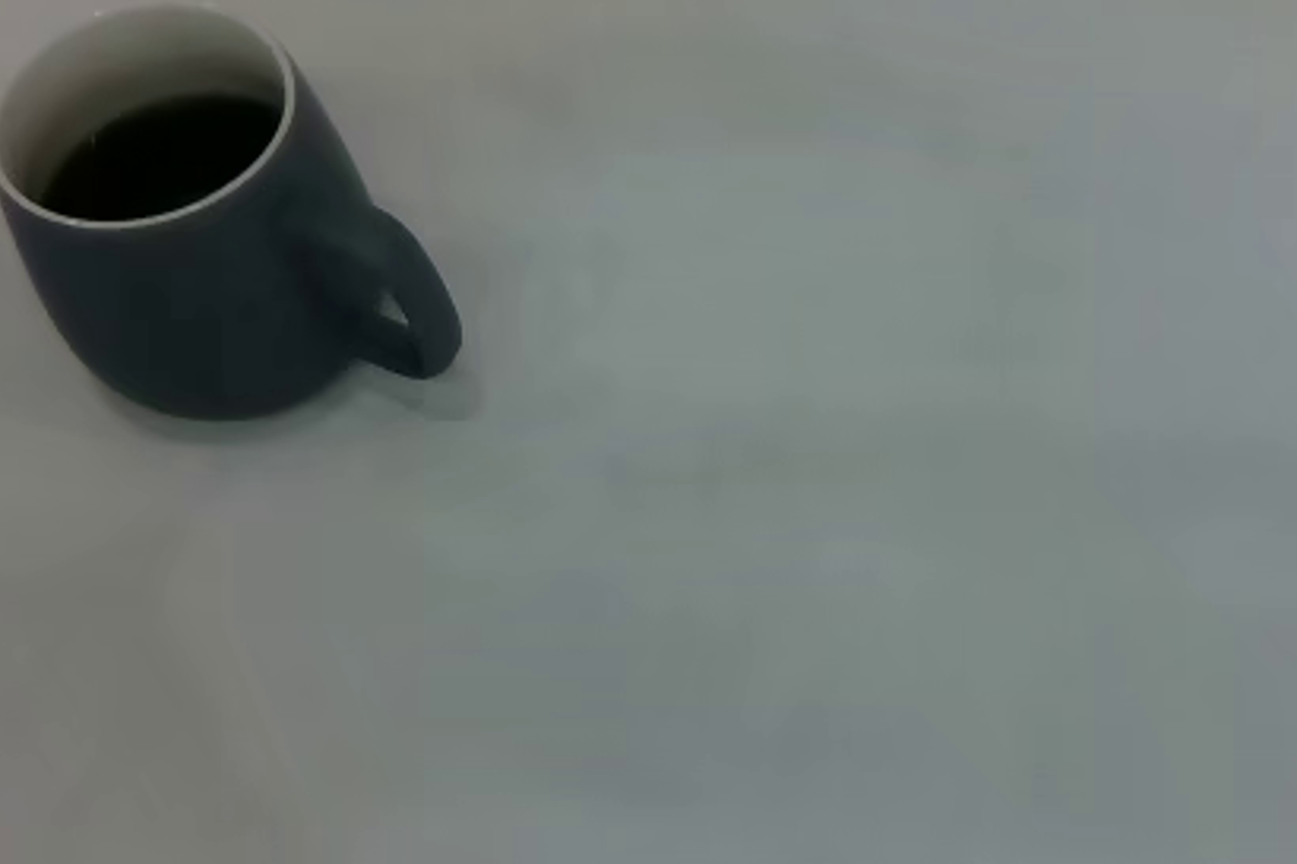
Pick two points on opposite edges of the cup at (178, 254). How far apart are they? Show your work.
Real size ≈ 9.2 cm
Edge pixels: (64, 334), (340, 143)
Size in the image = √((340 - 64)² + (334 - 143)²) = 336 px
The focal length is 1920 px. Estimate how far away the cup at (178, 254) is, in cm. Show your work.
Distance = focal length · real size / size in the image = 1920 · 9.2 / 336 = 52.6 cm
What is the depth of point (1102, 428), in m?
0.560
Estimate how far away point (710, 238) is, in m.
0.595
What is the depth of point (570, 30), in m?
0.637
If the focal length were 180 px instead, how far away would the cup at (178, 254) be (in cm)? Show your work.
Distance = focal length · real size / size in the image = 180 · 9.2 / 336 = 4.9 cm
